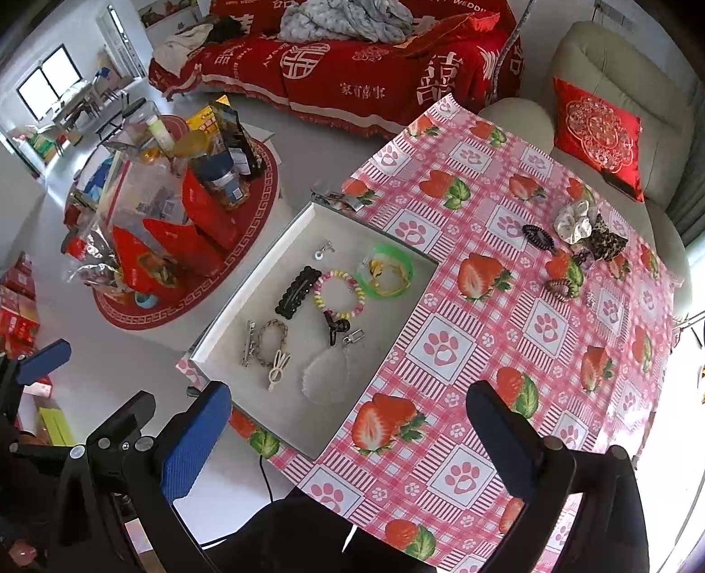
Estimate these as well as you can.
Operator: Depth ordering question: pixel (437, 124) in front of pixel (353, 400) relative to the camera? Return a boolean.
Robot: false
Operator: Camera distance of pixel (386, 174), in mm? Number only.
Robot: 468
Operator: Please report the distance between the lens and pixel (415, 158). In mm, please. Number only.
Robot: 480
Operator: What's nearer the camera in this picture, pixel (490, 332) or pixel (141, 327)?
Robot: pixel (490, 332)
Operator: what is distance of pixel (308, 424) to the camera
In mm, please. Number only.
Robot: 304
